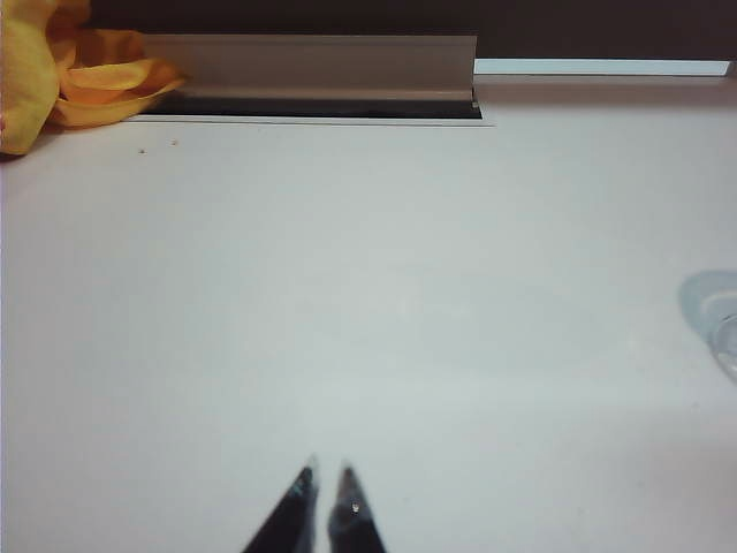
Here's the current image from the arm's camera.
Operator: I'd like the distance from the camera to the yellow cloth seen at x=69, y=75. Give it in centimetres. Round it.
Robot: About 49 cm.
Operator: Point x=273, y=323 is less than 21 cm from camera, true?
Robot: no
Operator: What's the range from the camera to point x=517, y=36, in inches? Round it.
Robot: Somewhere near 23 in.
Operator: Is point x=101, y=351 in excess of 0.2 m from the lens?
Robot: yes
